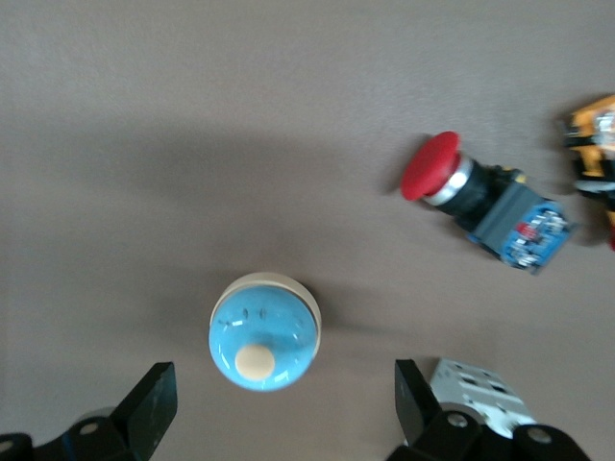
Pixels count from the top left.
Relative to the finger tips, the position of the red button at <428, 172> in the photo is higher.
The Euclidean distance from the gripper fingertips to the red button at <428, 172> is 0.109 m.
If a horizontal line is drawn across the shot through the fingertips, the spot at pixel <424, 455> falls below it.
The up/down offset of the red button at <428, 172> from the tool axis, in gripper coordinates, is 0.086 m up.
